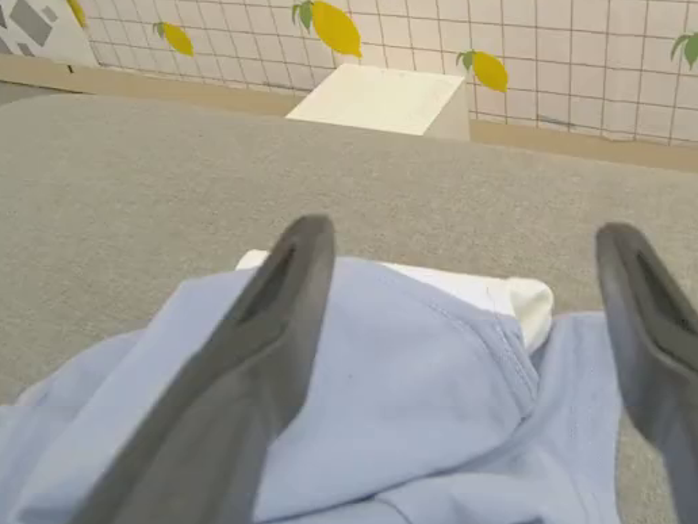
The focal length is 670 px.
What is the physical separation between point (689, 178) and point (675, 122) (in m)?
0.53

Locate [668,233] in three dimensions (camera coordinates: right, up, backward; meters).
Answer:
(0.179, 0.015, -0.356)

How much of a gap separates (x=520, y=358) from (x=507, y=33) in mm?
744

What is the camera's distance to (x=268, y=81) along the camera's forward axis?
3.847 feet

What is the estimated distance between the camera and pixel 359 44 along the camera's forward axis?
3.358ft

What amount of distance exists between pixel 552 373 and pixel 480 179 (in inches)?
7.22

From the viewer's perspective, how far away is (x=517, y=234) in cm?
37.5

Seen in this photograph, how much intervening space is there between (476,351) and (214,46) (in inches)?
41.24

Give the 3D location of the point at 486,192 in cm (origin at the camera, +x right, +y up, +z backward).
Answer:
(8.7, 4.3, -41.4)

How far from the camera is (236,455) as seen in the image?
75mm

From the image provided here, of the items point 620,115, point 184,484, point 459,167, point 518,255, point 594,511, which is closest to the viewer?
point 184,484

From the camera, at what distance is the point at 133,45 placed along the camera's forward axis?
1.27 m

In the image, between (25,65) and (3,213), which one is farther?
(25,65)

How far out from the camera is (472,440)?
0.24 meters

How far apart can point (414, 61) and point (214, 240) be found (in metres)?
0.67

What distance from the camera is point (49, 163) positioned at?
0.53 meters

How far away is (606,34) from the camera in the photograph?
0.82m

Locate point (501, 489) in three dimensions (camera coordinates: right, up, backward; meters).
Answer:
(0.050, -0.073, -0.223)

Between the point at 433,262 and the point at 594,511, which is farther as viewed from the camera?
the point at 433,262

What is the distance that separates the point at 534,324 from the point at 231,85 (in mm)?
1058

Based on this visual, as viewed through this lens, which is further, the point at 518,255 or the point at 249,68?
the point at 249,68

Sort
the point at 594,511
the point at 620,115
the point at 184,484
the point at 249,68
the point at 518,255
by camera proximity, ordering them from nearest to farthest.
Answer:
the point at 184,484 < the point at 594,511 < the point at 518,255 < the point at 620,115 < the point at 249,68

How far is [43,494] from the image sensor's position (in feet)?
0.74
